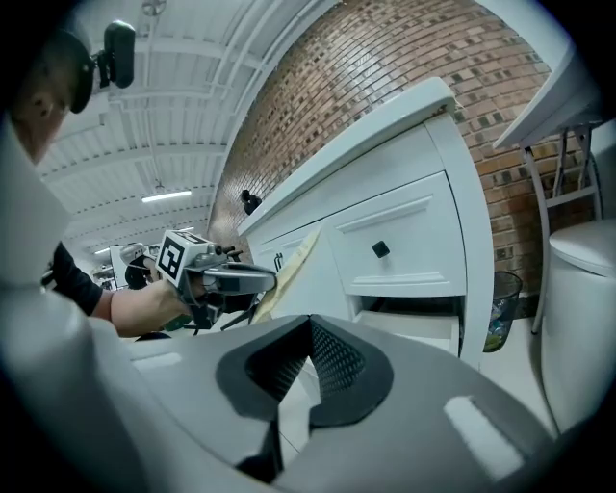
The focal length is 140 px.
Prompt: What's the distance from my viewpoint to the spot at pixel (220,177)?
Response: roughly 275.2 cm

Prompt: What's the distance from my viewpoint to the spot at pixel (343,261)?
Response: roughly 37.1 cm

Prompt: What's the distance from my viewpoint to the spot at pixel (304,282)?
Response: roughly 51.8 cm

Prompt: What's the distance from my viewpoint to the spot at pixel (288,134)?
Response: roughly 103.6 cm

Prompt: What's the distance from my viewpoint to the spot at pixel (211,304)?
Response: roughly 19.5 cm

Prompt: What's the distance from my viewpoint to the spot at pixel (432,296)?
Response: roughly 22.4 cm

